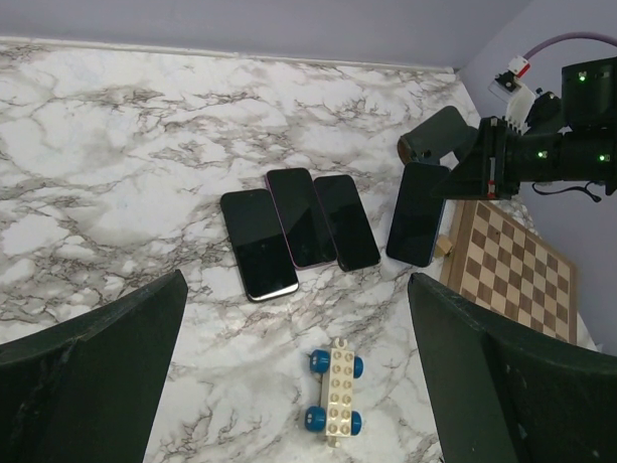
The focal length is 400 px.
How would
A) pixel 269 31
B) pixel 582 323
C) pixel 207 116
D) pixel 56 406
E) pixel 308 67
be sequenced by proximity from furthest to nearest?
1. pixel 582 323
2. pixel 308 67
3. pixel 269 31
4. pixel 207 116
5. pixel 56 406

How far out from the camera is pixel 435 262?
0.635m

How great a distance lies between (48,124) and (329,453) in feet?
1.643

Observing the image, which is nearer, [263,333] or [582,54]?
[263,333]

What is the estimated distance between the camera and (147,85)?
532 millimetres

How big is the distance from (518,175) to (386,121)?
1.006 feet

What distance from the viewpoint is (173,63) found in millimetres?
564

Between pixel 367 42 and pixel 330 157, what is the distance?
0.256 m

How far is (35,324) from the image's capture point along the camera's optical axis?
37.8cm

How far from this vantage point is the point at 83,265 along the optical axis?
1.363ft

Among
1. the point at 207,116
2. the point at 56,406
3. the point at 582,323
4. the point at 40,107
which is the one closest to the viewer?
the point at 56,406

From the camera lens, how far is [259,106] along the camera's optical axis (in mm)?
603

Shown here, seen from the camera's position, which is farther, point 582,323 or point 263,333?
point 582,323

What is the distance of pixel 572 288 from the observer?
72.8cm

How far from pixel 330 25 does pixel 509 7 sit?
1.285 feet

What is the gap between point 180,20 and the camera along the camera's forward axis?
1.774 ft

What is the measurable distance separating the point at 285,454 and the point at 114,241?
0.991ft

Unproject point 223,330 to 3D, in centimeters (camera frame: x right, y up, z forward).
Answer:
(-9.7, -11.4, 45.2)

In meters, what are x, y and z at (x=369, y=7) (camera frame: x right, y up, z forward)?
(0.100, 0.364, 0.636)

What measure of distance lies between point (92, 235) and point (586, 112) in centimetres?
54.0

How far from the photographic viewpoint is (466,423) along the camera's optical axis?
0.094m

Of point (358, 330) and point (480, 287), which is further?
point (480, 287)

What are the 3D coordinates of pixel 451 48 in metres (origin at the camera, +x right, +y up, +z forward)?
(0.303, 0.387, 0.827)
